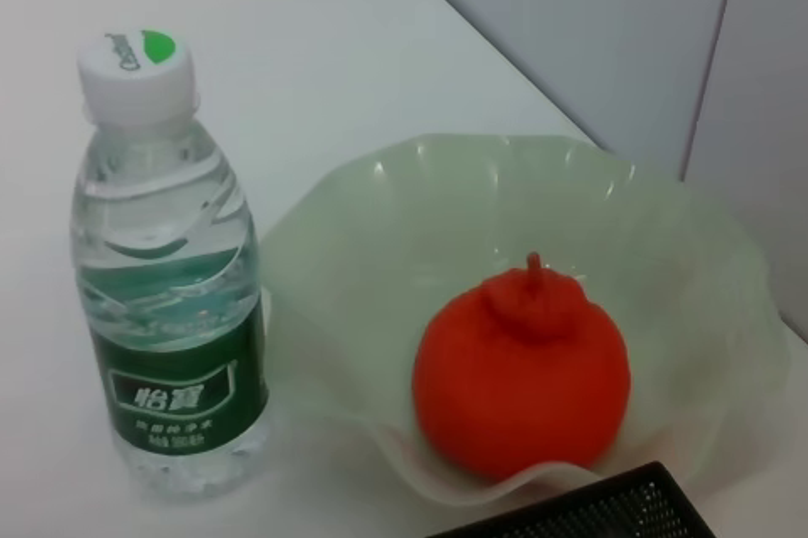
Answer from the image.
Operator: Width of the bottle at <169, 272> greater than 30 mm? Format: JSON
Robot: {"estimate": true}
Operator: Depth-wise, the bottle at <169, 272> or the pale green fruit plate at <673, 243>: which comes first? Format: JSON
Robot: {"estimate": "bottle"}
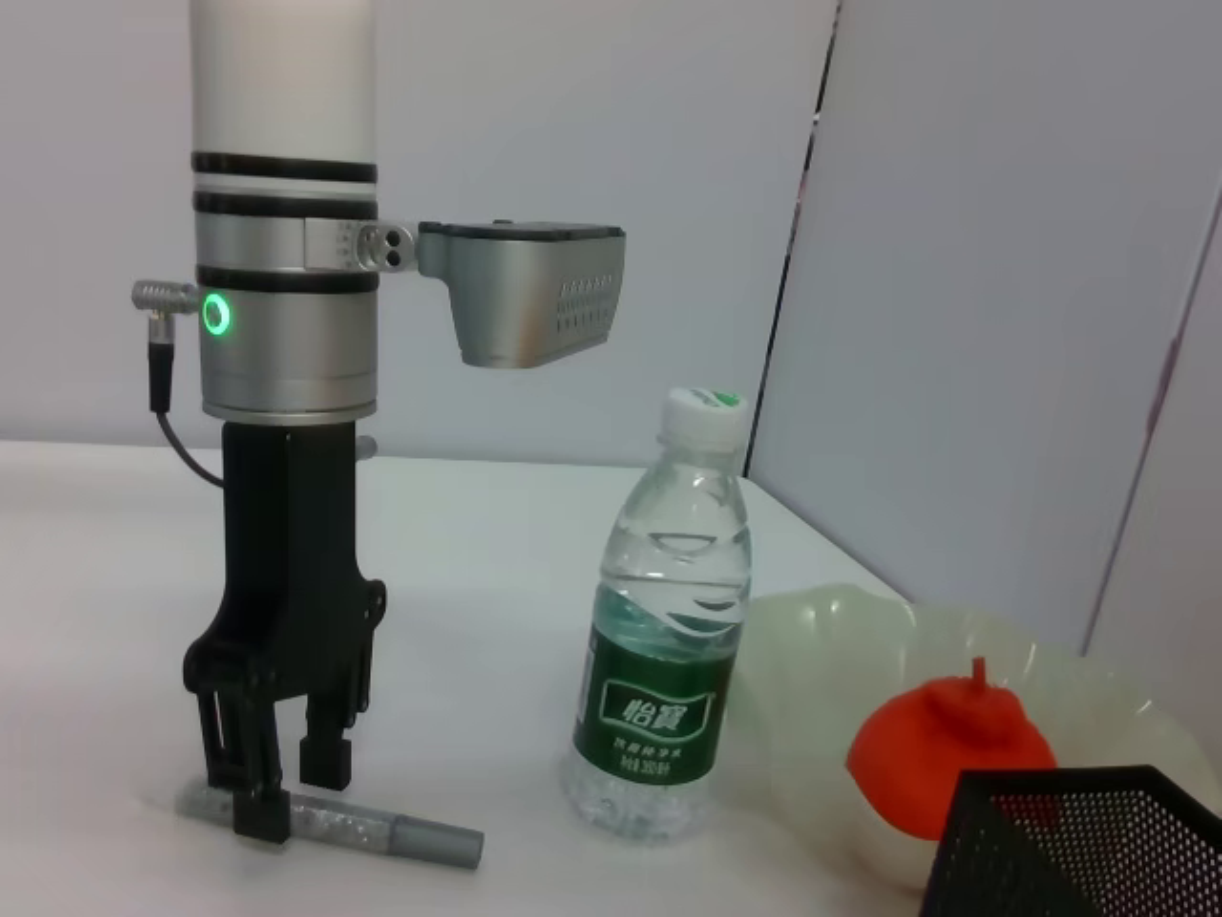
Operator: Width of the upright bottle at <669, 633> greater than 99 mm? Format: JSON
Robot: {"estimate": false}
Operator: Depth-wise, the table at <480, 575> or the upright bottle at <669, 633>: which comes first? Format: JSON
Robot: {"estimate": "upright bottle"}
